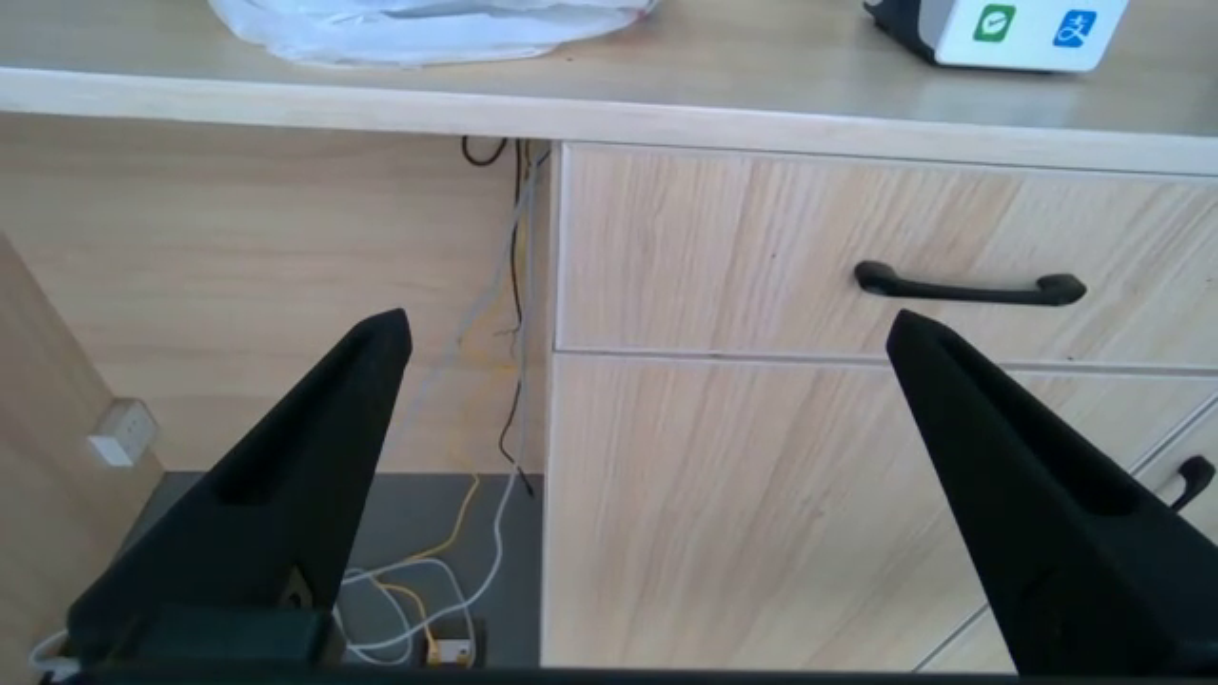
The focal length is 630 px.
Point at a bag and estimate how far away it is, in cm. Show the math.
Position in the image: (328, 31)
Edge pixels: (235, 33), (606, 33)
Size in pixels = 606 - 235 = 371 px
Real size: about 16.7 cm
Distance = focal length * real size / size in pixels = 630 * 16.7 / 371 = 28.4 cm
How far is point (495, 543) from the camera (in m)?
1.157
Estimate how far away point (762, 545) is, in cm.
52.9
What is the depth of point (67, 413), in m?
0.975
